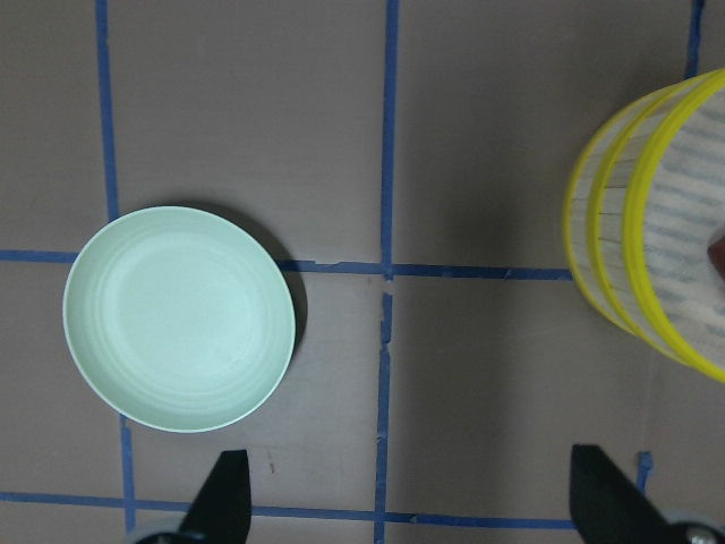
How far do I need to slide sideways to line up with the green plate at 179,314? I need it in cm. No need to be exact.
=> 18 centimeters left to line up with the green plate at 179,314.
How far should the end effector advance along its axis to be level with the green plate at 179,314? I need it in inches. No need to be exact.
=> Roughly 12 inches.
